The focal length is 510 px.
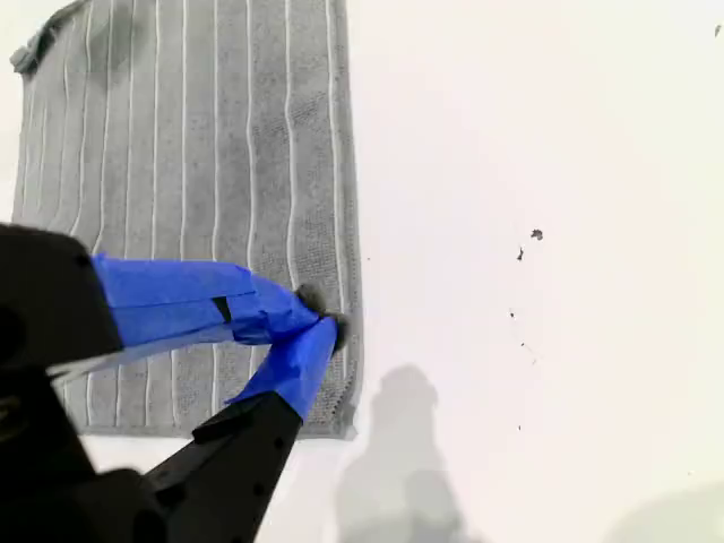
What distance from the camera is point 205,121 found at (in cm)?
28.7

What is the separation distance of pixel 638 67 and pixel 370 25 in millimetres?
120

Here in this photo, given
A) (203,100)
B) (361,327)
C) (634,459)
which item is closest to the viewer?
(634,459)

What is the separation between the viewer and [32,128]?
1.322 feet

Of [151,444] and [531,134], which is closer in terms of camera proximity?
[531,134]

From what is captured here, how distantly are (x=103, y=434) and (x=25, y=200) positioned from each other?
214mm

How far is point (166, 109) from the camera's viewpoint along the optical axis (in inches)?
12.13

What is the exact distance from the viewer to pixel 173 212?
286 millimetres

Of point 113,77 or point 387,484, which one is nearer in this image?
point 387,484

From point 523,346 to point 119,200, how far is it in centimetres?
26.3

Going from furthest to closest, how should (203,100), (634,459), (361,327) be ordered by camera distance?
(203,100), (361,327), (634,459)

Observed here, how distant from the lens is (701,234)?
15.1 cm

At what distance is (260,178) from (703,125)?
18.3 centimetres

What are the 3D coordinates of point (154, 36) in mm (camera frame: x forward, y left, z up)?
(328, 135, 150)

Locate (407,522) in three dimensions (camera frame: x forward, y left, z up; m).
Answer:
(0.182, -0.015, -0.089)

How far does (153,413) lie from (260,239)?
0.108 m

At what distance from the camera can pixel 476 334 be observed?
0.181m

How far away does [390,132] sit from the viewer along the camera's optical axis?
0.219m

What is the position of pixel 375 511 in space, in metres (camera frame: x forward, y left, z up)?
(0.189, -0.003, -0.089)

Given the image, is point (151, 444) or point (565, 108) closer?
point (565, 108)

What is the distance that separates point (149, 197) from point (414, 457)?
0.709 ft

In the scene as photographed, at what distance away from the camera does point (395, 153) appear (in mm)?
215

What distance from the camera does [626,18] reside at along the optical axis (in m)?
0.175
